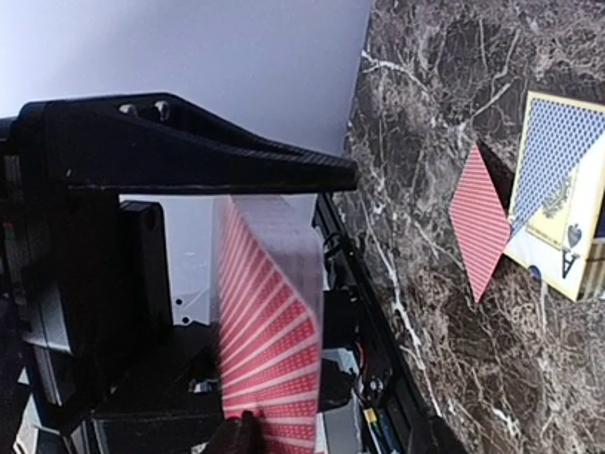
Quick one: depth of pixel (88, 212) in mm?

138 mm.

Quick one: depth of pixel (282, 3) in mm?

518 mm.

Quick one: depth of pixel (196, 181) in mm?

121 mm.

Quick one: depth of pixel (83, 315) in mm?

135 mm.

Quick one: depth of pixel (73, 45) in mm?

502 mm.

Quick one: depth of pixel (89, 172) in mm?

116 mm.

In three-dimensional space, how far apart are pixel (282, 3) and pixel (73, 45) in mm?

239 mm.

